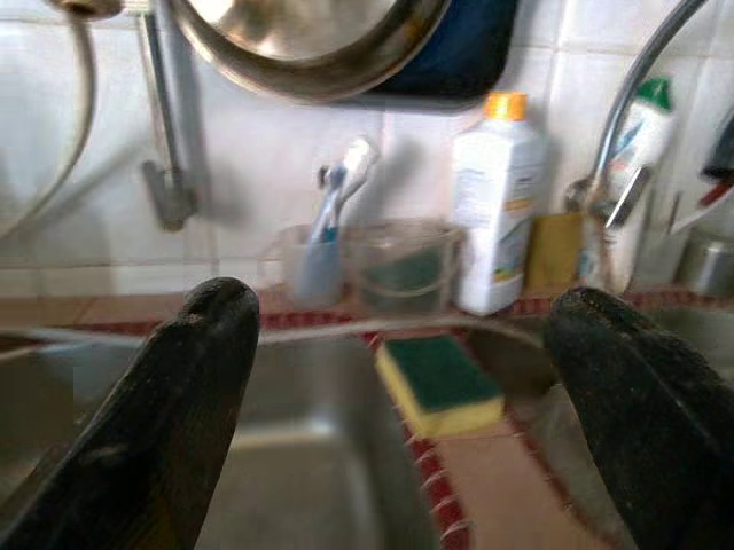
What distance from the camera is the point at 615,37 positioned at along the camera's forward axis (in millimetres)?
514

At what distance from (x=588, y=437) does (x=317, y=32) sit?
0.39m

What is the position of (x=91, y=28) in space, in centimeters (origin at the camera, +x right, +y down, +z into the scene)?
(-24.8, -22.1, 41.3)

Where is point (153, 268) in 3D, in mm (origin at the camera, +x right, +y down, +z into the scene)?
(-240, -5, 515)

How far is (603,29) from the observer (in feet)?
1.67

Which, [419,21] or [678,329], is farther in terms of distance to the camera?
[678,329]

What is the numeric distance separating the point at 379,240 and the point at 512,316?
19.1 centimetres

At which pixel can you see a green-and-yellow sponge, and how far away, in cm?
(439, 384), 35.8 cm

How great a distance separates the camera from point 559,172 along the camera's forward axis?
0.56 m

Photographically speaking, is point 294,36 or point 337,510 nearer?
point 294,36

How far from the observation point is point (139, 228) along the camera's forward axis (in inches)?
19.50

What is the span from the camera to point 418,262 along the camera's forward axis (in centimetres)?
44.5

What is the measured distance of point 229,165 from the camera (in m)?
0.49

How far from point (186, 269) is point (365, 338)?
22.2 centimetres

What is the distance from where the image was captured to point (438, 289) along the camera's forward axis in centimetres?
46.6

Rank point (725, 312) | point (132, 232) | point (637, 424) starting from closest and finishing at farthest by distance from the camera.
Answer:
point (637, 424), point (132, 232), point (725, 312)

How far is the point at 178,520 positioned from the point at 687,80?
68.8cm

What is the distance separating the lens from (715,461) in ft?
0.19
